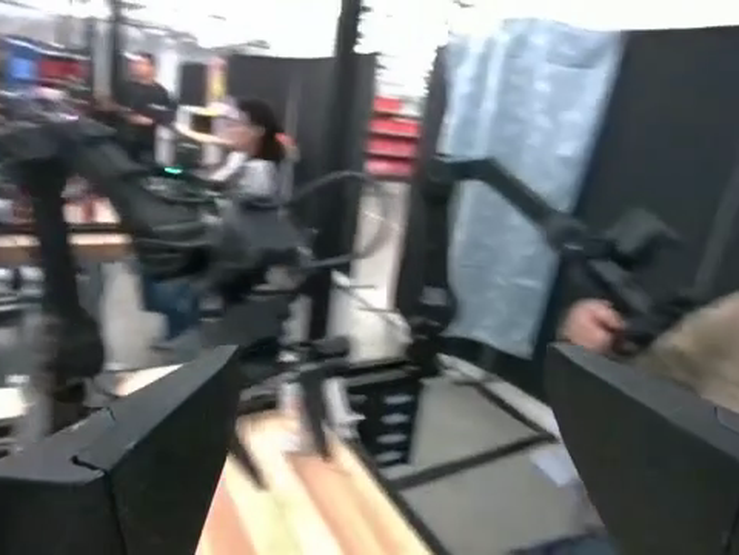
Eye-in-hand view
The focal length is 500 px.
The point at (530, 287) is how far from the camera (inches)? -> About 95.2 in
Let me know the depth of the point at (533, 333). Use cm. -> About 249.1 cm
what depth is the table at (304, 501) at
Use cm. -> About 63.2 cm
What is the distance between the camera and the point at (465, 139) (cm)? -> About 250.6 cm
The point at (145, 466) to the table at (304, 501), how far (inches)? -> About 24.7 in
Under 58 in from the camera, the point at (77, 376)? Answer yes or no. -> Yes
